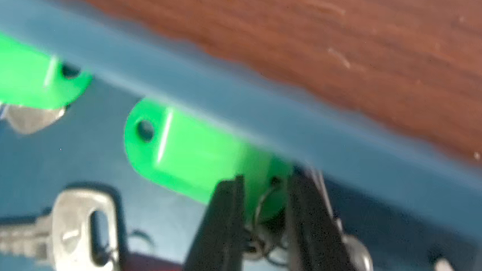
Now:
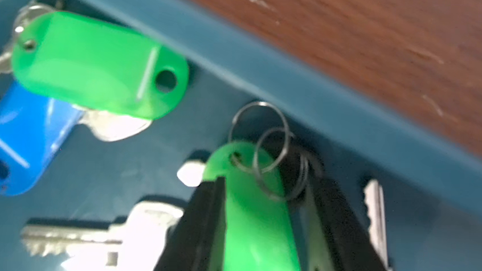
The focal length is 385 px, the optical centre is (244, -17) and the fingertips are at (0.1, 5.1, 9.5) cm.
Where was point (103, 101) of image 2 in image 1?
[10, 94]
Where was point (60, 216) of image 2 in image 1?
out of view
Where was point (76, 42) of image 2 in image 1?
out of view
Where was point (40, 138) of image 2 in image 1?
out of view
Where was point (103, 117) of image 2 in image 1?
[18, 110]
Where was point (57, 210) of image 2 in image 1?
out of view
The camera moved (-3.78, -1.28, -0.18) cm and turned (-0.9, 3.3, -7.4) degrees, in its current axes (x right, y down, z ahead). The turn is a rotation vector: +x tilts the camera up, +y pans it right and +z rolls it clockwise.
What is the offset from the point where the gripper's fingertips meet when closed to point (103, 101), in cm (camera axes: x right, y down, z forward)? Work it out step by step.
In image 1: (10, 94)
Lens distortion: small
Corrected for the turn = (10, 94) rotated by (0.9, -3.3, 7.4) degrees = (-33, 58)
Parallax in x = -33 - 103 = -136 px
Pixels from centre = -33 - 244 = -277 px
Depth = (focal length · move right - pixels from centre · move ahead) / parallax = (385 · (-3.78) - (-277) · (-0.18)) / (-136) = (-1455.3 - 49.86) / (-136) = -1505.16 / (-136) = 11.1 cm
Right of the camera ≈ -4.1 cm
Down from the camera ≈ 3.2 cm
From the fingertips = (right, down, depth) - fingertips = (-4.1, 3.2, 11.1) - (0.1, 5.1, 9.5) = (-4.2, -1.9, 1.6) cm
Between the fingers? no
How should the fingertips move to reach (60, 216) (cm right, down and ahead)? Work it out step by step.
In image 1: out of view, so can't triangulate
Depth ≈ 11.9 cm
Right of the camera ≈ -5.8 cm
Down from the camera ≈ 6.8 cm
From the fingertips = (right, down, depth) - fingertips = (-5.8, 6.8, 11.9) - (0.1, 5.1, 9.5) = (-5.9, 1.7, 2.4) cm
Between the fingers? no
